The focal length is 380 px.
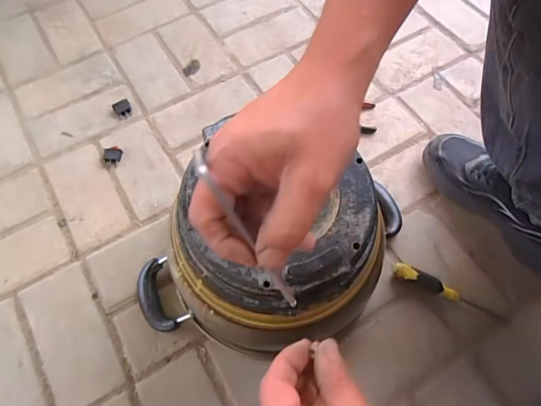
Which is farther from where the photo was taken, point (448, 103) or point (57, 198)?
point (448, 103)

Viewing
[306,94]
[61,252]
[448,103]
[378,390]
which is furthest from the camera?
[448,103]

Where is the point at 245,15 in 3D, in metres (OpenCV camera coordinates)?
(-0.053, -0.391, 0.798)

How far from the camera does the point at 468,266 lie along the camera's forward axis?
1.832 ft

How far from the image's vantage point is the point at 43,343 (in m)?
0.517

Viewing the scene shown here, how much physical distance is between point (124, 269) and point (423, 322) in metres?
0.434

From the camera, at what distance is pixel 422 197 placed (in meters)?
0.612

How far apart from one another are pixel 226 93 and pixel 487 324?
568 mm

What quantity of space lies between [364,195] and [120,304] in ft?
1.243

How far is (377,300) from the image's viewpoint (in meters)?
0.538

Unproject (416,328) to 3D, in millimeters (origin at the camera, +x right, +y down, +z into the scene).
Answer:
(200, 172, 523)

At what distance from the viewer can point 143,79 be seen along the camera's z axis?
0.731m

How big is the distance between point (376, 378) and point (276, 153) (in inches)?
16.13

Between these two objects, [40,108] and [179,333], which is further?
[40,108]

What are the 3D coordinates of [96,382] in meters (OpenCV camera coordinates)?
(-0.229, 0.236, 0.498)

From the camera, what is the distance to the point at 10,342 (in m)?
0.515

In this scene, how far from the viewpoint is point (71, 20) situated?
2.618ft

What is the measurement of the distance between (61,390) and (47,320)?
9.5 cm

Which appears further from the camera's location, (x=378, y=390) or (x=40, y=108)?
(x=40, y=108)

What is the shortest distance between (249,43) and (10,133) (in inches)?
18.51

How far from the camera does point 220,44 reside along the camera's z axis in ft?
2.503

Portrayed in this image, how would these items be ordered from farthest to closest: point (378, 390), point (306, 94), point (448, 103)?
point (448, 103), point (378, 390), point (306, 94)

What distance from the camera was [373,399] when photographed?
47.4cm
